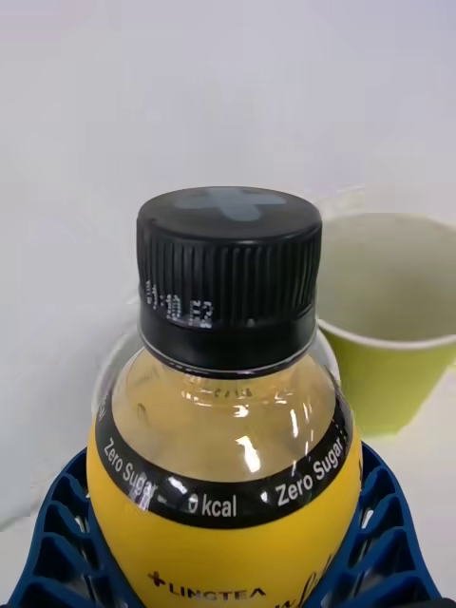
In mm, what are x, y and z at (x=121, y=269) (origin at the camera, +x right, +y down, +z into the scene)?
(-100, -35, 353)

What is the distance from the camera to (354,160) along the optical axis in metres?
0.42

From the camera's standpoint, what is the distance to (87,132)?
0.921 feet

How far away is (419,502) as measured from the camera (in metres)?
0.44

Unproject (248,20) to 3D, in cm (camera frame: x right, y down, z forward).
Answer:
(1.7, -22.6, 29.3)

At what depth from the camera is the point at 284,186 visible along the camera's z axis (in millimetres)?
395

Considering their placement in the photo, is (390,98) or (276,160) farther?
(390,98)

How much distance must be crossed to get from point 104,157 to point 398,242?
0.35 metres

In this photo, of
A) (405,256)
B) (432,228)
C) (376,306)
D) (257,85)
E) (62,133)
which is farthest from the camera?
(376,306)

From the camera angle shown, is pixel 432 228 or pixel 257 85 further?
pixel 432 228

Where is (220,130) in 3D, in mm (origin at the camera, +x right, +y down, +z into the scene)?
(-5, -155, 328)

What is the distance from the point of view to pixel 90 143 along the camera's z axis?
28.5cm

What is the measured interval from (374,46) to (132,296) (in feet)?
1.11

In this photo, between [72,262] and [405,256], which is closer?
[72,262]

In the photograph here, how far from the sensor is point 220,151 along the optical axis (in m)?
0.34

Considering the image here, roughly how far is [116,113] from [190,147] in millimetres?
67

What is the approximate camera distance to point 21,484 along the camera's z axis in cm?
44.2

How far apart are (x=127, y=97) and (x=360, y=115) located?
24.9cm

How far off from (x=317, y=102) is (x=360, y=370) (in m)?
0.26

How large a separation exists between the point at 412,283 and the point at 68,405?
43.3 centimetres

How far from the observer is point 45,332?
13.79 inches

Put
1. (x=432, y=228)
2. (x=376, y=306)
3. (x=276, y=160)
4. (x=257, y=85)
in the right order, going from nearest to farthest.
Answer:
(x=257, y=85) → (x=276, y=160) → (x=432, y=228) → (x=376, y=306)

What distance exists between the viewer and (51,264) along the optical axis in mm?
318
